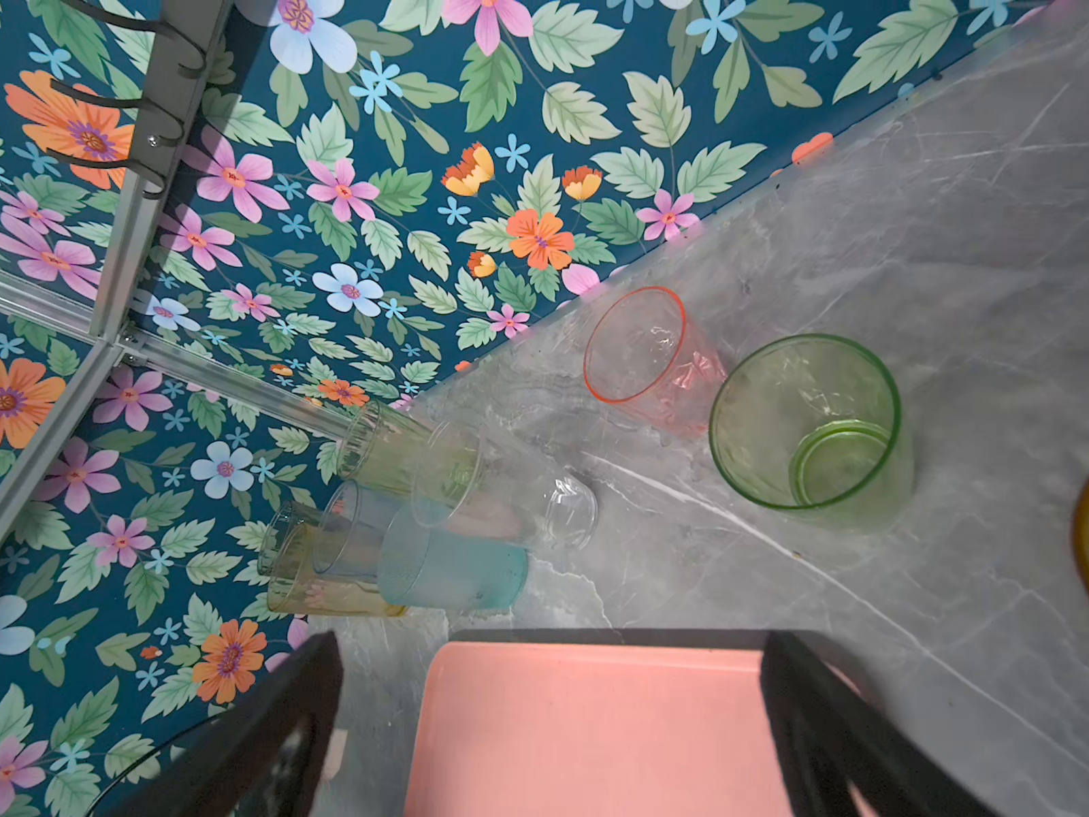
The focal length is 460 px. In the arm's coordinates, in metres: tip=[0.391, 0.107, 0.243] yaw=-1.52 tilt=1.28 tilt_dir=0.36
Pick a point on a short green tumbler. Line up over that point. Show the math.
Short green tumbler: pixel (810, 435)
Spot straight below the gripper: (877, 728)
Error right in the image ≈ 0.024 m (measured in the arm's xy plane; from this camera angle, the point appears left of the landing spot)
Error up in the image ≈ 0.143 m
Image right, in the arm's axes = (cos(yaw), sin(yaw)) = (cos(-1.52), sin(-1.52)) = (0.051, -0.999)
Image up, in the arm's axes = (-sin(yaw), cos(yaw)) = (0.999, 0.051)
Move = error right × image right + error up × image up = 0.024 × (0.051, -0.999) + 0.143 × (0.999, 0.051) = (0.144, -0.017) m
Goal = tip + move = (0.391, 0.107) + (0.144, -0.017) = (0.535, 0.090) m
Length of the move = √(0.144² + (-0.017)²) = 0.145 m
Already lined up (within 0.02 m)? 0.145 ≥ 0.02, so no
